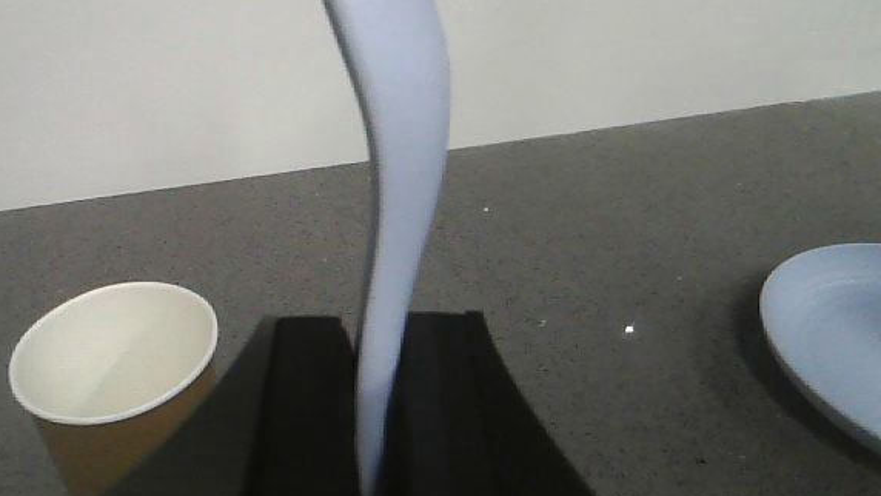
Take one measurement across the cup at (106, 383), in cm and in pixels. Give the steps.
True size ≈ 8.4 cm
Opposite edges: (39, 424), (215, 319)
Apparent size = √((215 − 39)² + (424 − 319)²) = 205 px
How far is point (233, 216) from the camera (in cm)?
67.1
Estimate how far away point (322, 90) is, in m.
0.713
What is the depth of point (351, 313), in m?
0.549
